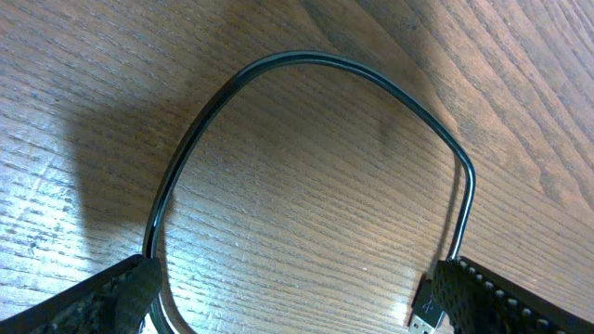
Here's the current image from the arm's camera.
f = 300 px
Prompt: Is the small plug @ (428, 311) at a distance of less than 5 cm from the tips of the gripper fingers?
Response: no

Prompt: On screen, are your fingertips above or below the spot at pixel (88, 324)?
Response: above

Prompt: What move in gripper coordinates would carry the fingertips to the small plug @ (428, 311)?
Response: right: 7.2 cm, then down: 7.1 cm, then forward: 4.3 cm

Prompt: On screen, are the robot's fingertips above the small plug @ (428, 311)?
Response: yes

